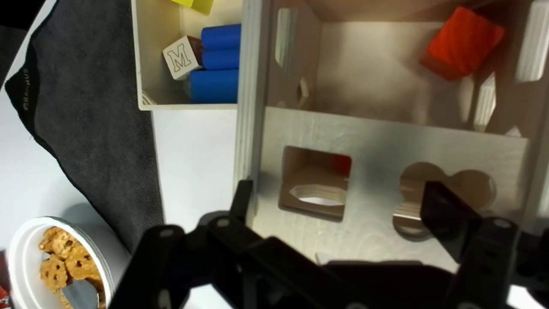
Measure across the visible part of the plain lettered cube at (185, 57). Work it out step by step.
Physical span ≈ 3.1 cm
Edge pixels: (176, 41), (193, 70)
Span in the image = √((193 - 176)² + (70 - 41)²) = 34 px
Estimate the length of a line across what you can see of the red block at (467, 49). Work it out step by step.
Physical span ≈ 3.2 cm
Edge pixels: (441, 30), (482, 61)
Span in the image = √((482 - 441)² + (61 - 30)²) = 51 px
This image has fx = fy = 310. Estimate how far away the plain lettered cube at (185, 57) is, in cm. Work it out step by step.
Depth = focal length × physical span / span in the image = 310 × 3.1 / 34 = 28.3 cm
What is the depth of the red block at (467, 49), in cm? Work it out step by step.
Depth = focal length × physical span / span in the image = 310 × 3.2 / 51 = 19.5 cm
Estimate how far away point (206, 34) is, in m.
0.27
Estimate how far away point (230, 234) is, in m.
0.11
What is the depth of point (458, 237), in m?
0.13
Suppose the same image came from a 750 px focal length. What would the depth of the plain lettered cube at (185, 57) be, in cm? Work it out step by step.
Depth = focal length × physical span / span in the image = 750 × 3.1 / 34 = 68.4 cm
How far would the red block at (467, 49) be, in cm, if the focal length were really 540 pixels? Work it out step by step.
Depth = focal length × physical span / span in the image = 540 × 3.2 / 51 = 33.9 cm
